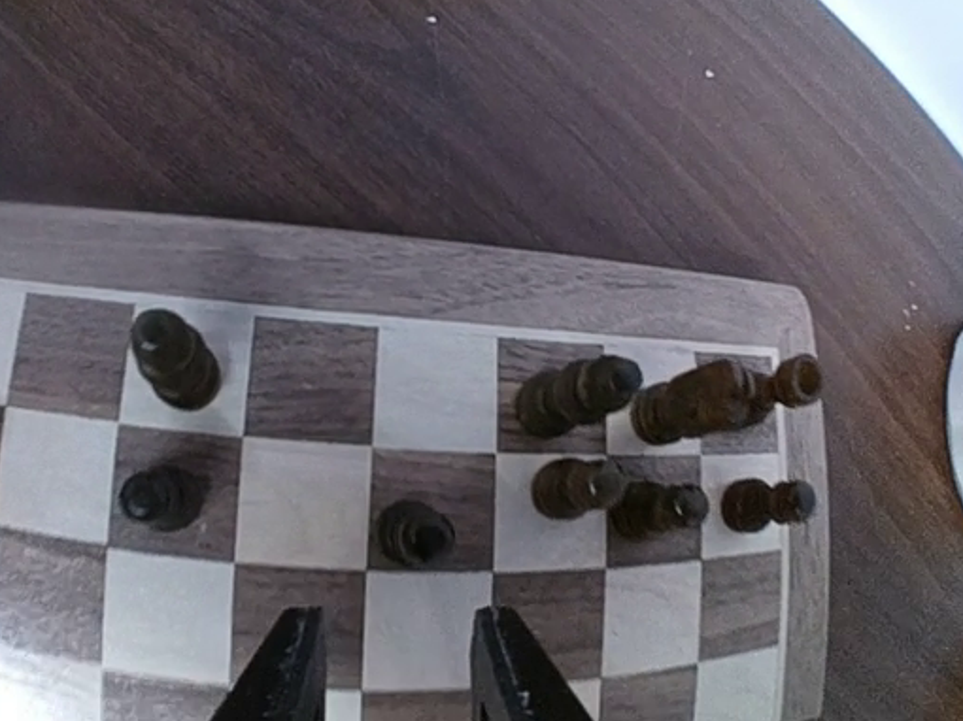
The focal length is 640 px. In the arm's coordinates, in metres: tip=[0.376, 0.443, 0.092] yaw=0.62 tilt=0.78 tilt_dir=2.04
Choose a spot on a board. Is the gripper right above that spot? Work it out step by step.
Board: pixel (16, 618)
Spot straight below the gripper: (368, 606)
Gap right in the picture: about -0.086 m
Gap up in the picture: about -0.009 m
Picture right, in the arm's axes = (cos(yaw), sin(yaw)) = (cos(0.62), sin(0.62)) = (0.814, 0.581)
Picture up, in the arm's axes = (-sin(yaw), cos(yaw)) = (-0.581, 0.814)
Move = gap right * picture right + gap up * picture up = -0.086 * (0.814, 0.581) + (-0.009) * (-0.581, 0.814) = (-0.065, -0.057) m
Goal = tip + move = (0.376, 0.443) + (-0.065, -0.057) = (0.311, 0.386) m
Distance to move = sqrt((-0.065)^2 + (-0.057)^2) = 0.086 m
Lined up (within 0.02 m)? 0.086 >= 0.02, so no
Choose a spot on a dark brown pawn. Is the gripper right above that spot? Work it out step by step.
Dark brown pawn: pixel (750, 504)
Spot straight below the gripper: (368, 606)
Gap right in the picture: about 0.102 m
Gap up in the picture: about 0.018 m
Picture right, in the arm's axes = (cos(yaw), sin(yaw)) = (cos(0.62), sin(0.62)) = (0.814, 0.581)
Picture up, in the arm's axes = (-sin(yaw), cos(yaw)) = (-0.581, 0.814)
Move = gap right * picture right + gap up * picture up = 0.102 * (0.814, 0.581) + 0.018 * (-0.581, 0.814) = (0.073, 0.074) m
Goal = tip + move = (0.376, 0.443) + (0.073, 0.074) = (0.449, 0.517) m
Distance to move = sqrt(0.073^2 + 0.074^2) = 0.104 m
Lined up (within 0.02 m)? 0.104 >= 0.02, so no
